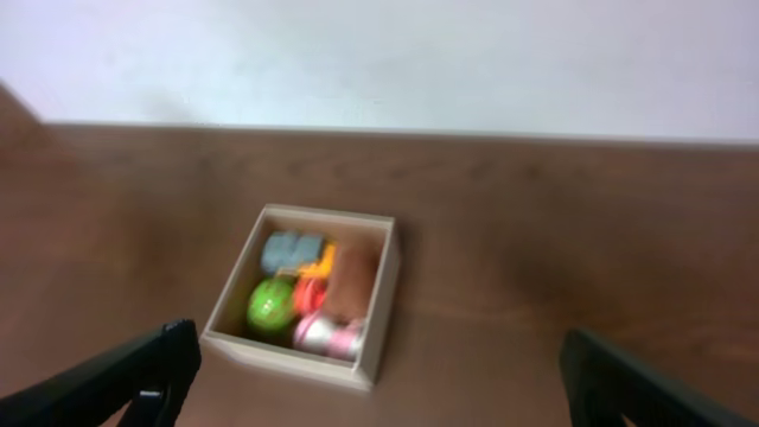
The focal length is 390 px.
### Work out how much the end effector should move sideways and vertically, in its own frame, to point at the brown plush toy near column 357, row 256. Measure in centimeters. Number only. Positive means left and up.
(2.6, -18.3)

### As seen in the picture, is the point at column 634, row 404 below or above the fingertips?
below

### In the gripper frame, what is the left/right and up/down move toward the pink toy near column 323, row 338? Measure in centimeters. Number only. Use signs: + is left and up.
(6.7, -26.9)

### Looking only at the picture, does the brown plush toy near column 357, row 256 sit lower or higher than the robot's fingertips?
higher

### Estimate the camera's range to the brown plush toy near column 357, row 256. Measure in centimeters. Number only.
48.8

